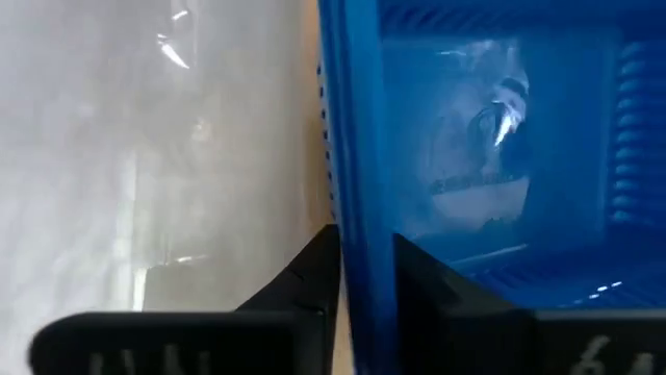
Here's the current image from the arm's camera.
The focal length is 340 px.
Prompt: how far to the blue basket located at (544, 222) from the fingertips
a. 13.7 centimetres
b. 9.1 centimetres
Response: a

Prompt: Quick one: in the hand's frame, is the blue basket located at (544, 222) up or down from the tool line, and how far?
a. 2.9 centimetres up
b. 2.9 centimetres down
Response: b

